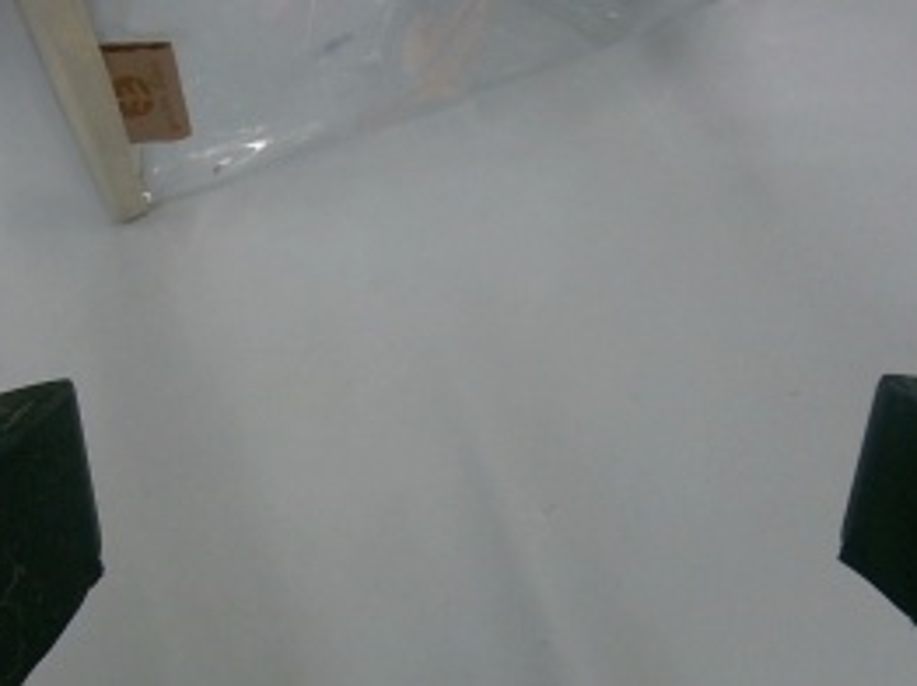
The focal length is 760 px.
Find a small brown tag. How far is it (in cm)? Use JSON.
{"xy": [141, 61], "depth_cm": 19.2}
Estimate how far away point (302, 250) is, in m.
0.235
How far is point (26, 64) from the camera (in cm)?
26.0
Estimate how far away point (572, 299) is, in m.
0.229
